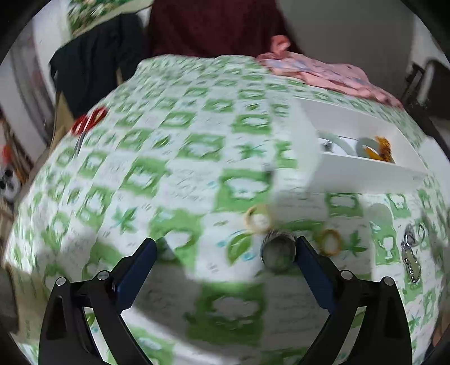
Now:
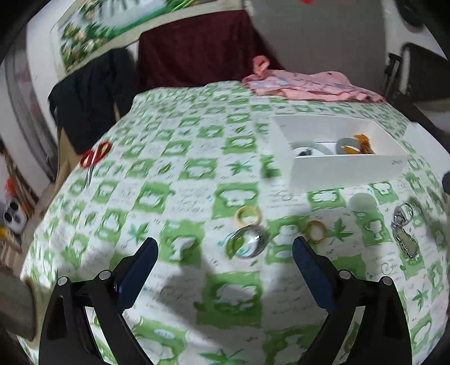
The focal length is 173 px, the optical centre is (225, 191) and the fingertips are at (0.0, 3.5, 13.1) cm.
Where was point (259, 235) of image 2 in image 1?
[268, 240]
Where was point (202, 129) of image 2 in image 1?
[210, 101]
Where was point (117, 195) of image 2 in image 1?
[104, 169]
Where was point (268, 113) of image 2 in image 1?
[285, 94]
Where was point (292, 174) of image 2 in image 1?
[316, 170]
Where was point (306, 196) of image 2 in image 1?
[324, 197]
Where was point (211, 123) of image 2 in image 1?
[220, 96]
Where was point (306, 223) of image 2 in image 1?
[322, 231]
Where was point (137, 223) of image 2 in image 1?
[123, 206]
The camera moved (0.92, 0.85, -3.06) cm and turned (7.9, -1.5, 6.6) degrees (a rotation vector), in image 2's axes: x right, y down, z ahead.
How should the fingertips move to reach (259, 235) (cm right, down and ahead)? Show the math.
Match in image 1: (268, 240)
Lens distortion: small
Corrected for the turn = (268, 240) rotated by (-7.9, 1.5, -6.6) degrees = (282, 261)
Shift in y = 261 - 235 = 26 px
Pixels from centre = 261 - 191 = 70 px
Depth = (focal length × move down - pixels from centre × move ahead) / shift = (173 × 0.85 - 70 × (-3.06)) / 26 = (147.05 - (-214.2)) / 26 = 361.25 / 26 = 13.9 cm
Right of the camera ≈ 2.8 cm
Down from the camera ≈ 3.7 cm
Offset = (right, down, depth) - fingertips = (2.8, 3.7, 13.9) - (0.0, 3.5, 13.1) = (2.8, 0.2, 0.8) cm
Between the fingers? maybe
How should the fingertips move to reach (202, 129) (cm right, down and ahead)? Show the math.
Match in image 1: (210, 101)
Lens distortion: too large to triangulate
Depth by eye ≈ 28.3 cm
Right of the camera ≈ -4.0 cm
Down from the camera ≈ -10.7 cm
Offset = (right, down, depth) - fingertips = (-4.0, -10.7, 28.3) - (0.0, 3.5, 13.1) = (-4.0, -14.2, 15.2) cm
Between the fingers? no
